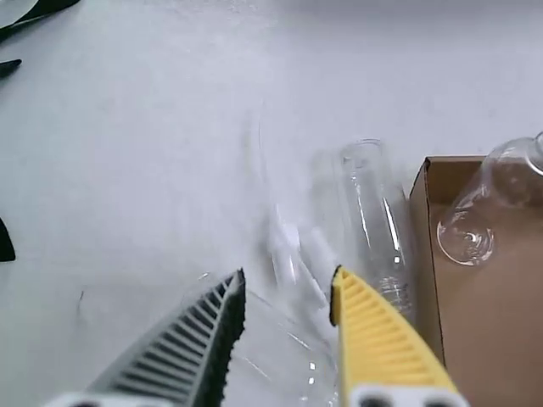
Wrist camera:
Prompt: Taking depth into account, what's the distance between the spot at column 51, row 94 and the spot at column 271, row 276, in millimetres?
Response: approx. 265 mm

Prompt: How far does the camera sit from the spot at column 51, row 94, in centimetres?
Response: approx. 34.6 cm

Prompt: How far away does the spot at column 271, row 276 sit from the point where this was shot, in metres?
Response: approx. 0.250 m

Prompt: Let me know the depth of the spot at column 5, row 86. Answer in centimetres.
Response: approx. 35.6 cm

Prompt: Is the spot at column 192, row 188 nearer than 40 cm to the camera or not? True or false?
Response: true

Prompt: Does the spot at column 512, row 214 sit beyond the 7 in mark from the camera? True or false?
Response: true

